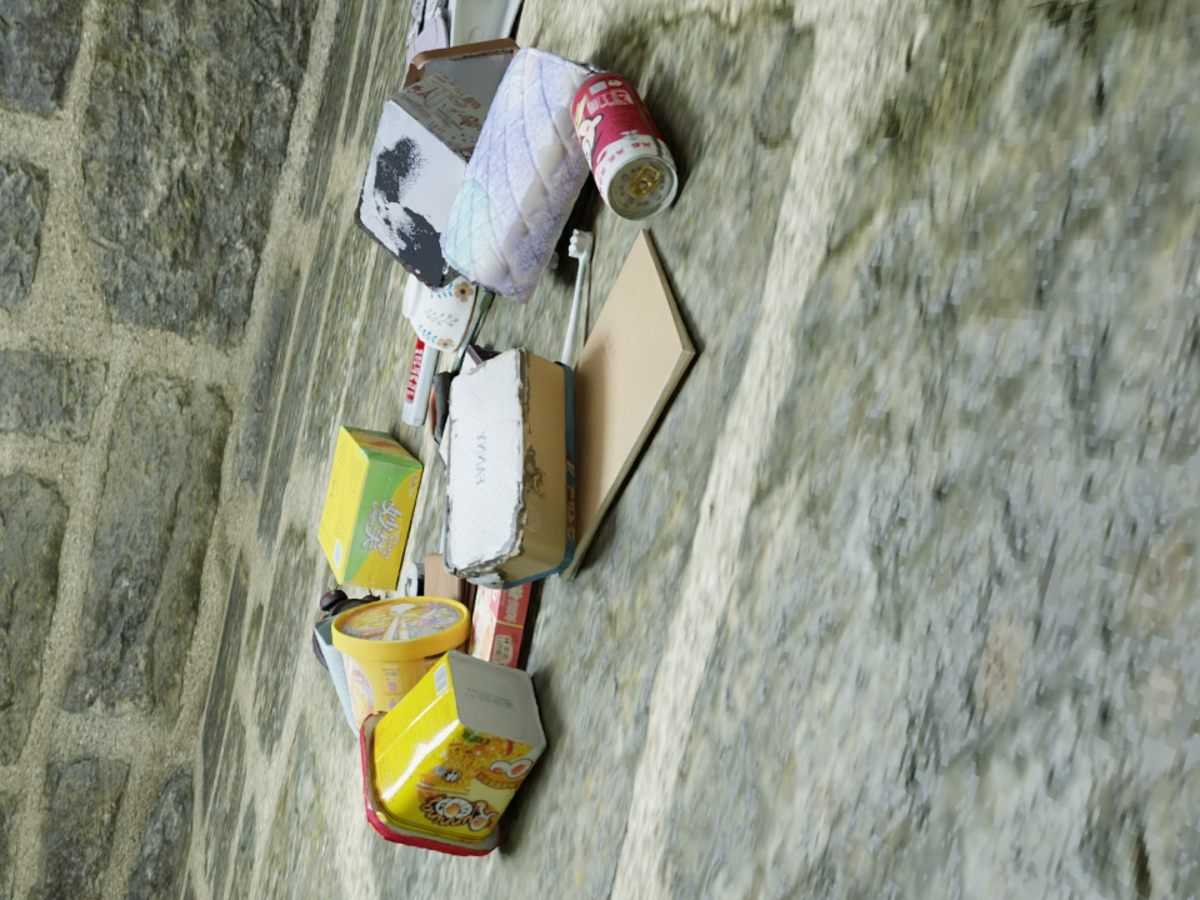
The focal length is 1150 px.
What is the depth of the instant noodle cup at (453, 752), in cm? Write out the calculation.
Edges: (455, 651), (455, 854)
Real span ~ 15.4 cm
Span in pixels = 854 - 651 = 203 px
Distance = focal length * real span / span in pixels = 1150 * 15.4 / 203 = 87.2 cm
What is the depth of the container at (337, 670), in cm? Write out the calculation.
Edges: (370, 595), (349, 728)
Real span ~ 12.9 cm
Span in pixels = sqrt((370 - 349)**2 + (728 - 595)**2) = 135 px
Distance = focal length * real span / span in pixels = 1150 * 12.9 / 135 = 109.9 cm
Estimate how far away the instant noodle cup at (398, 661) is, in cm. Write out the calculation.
Edges: (332, 630), (470, 630)
Real span ~ 11.9 cm
Span in pixels = 470 - 332 = 138 px
Distance = focal length * real span / span in pixels = 1150 * 11.9 / 138 = 99.2 cm
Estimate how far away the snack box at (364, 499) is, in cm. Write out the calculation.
Edges: (384, 433), (350, 586)
Real span ~ 19.2 cm
Span in pixels = sqrt((384 - 350)**2 + (586 - 433)**2) = 157 px
Distance = focal length * real span / span in pixels = 1150 * 19.2 / 157 = 140.6 cm
